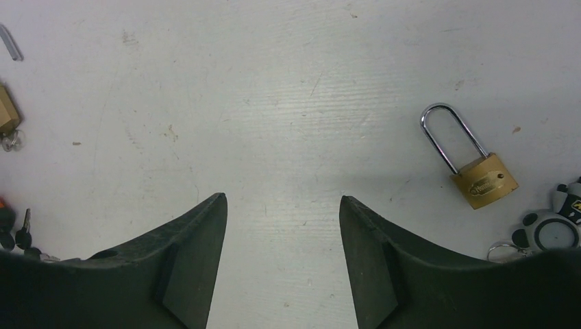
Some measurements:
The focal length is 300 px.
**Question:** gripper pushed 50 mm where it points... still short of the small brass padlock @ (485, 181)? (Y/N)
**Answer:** N

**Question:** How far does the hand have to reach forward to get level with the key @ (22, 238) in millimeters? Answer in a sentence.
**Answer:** Only counting the approach direction, the key @ (22, 238) is forward of the fingertip plane by 82 mm.

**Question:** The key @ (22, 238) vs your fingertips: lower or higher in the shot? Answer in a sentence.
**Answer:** In the shot, the key @ (22, 238) appears lower than the fingertips.

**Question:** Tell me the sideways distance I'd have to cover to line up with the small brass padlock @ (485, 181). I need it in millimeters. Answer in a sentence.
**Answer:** The off-center distance of the small brass padlock @ (485, 181) from the gripper centerline is 131 mm right.

